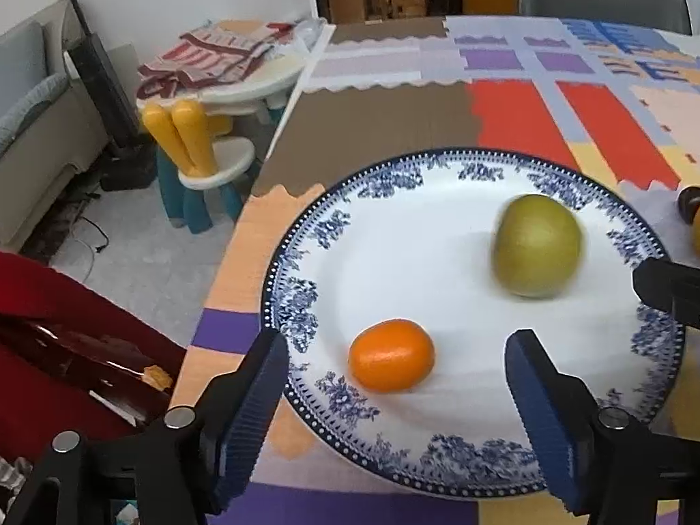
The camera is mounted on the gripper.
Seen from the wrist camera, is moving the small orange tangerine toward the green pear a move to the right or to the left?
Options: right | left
right
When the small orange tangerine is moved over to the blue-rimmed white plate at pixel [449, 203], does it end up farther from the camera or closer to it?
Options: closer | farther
farther
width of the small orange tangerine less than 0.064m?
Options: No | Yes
Yes
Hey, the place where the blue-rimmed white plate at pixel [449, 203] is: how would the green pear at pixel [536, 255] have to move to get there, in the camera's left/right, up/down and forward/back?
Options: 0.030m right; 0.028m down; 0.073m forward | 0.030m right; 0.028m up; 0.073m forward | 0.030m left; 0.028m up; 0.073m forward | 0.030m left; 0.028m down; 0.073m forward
0.030m left; 0.028m up; 0.073m forward
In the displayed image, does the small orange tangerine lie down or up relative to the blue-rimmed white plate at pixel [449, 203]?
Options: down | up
down
